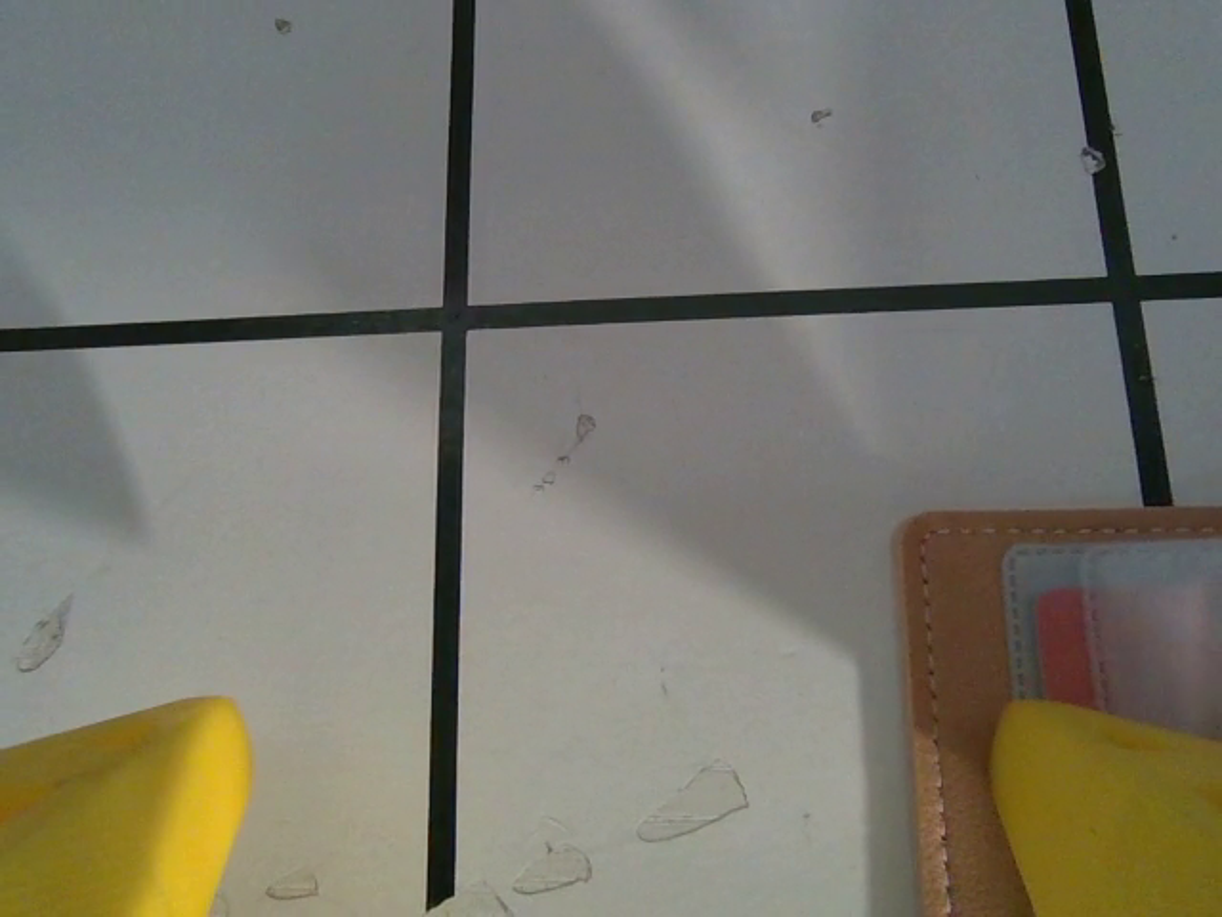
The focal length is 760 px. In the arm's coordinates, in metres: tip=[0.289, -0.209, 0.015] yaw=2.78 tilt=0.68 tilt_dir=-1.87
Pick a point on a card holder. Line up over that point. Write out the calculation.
Card holder: pixel (949, 726)
Spot straight below the gripper: (621, 727)
Gap right in the picture ≈ 0.043 m
Gap up in the picture ≈ 0.000 m
Picture right, in the arm's axes = (cos(yaw), sin(yaw)) = (cos(2.78), sin(2.78)) = (-0.935, 0.354)
Picture up, in the arm's axes = (-sin(yaw), cos(yaw)) = (-0.354, -0.935)
Move = gap right × picture right + gap up × picture up = 0.043 × (-0.935, 0.354) + 0.000 × (-0.354, -0.935) = (-0.040, 0.015) m
Target = tip + move = (0.289, -0.209) + (-0.040, 0.015) = (0.249, -0.194) m
Length of the move = √((-0.040)² + 0.015²) = 0.043 m
Lined up before moving (within 0.02 m)? 0.043 ≥ 0.02, so no
